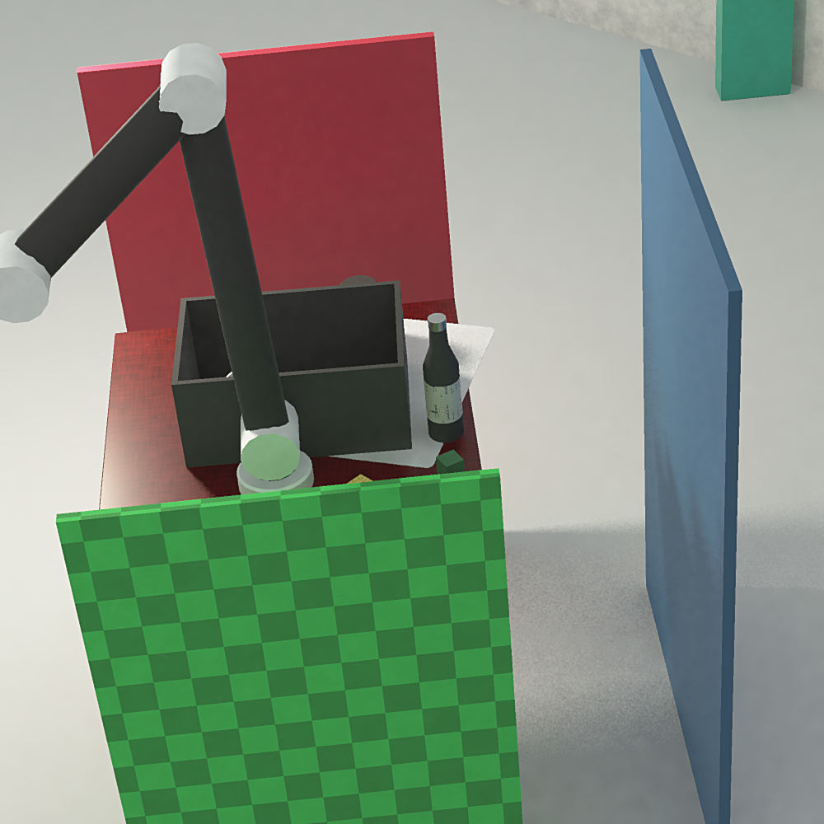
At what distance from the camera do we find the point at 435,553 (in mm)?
3023

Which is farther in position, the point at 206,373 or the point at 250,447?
the point at 206,373

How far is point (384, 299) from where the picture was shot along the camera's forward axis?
349.0cm

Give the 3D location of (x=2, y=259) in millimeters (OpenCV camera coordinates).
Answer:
(-573, -213, 2824)

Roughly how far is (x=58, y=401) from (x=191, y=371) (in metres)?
1.508

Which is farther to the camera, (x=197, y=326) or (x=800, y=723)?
(x=800, y=723)

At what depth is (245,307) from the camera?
10.094 feet

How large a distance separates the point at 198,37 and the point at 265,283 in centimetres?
275.9

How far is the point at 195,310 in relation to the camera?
3.490 metres

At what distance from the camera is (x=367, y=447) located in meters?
3.364

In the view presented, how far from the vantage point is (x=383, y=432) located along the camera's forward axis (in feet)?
10.979

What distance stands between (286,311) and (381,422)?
303 millimetres

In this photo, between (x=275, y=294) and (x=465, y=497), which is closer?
(x=465, y=497)

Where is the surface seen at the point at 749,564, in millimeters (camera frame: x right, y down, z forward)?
(707, 320, 4224)

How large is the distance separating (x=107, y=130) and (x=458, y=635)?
123.4cm

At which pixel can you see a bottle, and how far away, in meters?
(442, 385), 3.306 meters

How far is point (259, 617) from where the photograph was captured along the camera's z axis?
3.073m

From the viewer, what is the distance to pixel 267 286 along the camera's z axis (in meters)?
3.950
